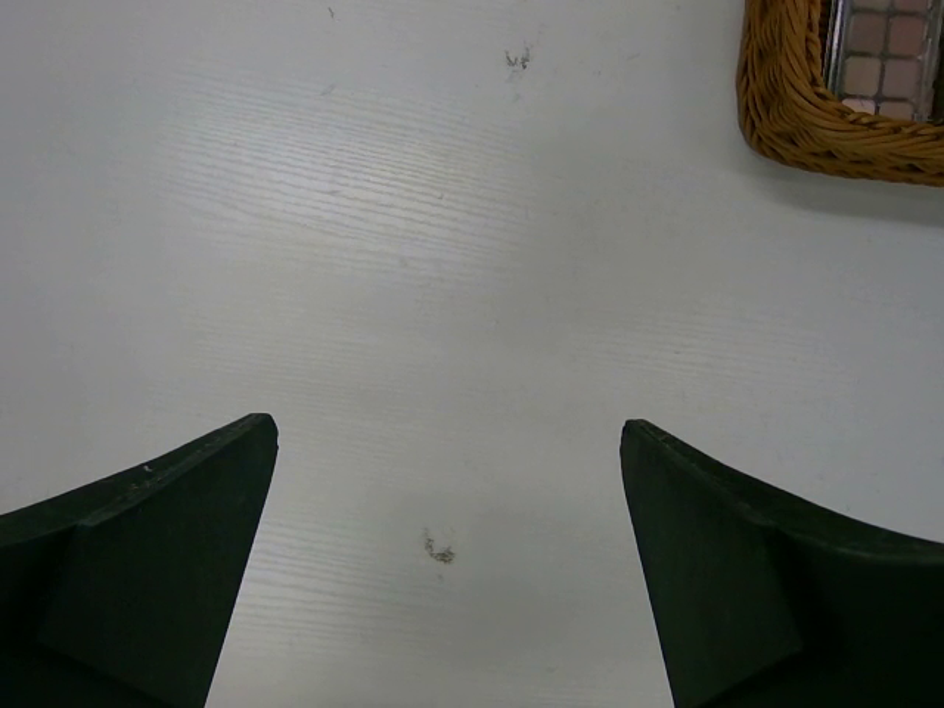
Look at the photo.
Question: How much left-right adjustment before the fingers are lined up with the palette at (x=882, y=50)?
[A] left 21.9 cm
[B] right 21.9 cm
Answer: B

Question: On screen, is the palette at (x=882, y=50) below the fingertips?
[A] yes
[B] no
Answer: B

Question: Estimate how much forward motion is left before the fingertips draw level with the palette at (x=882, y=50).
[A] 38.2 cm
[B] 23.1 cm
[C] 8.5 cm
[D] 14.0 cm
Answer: B

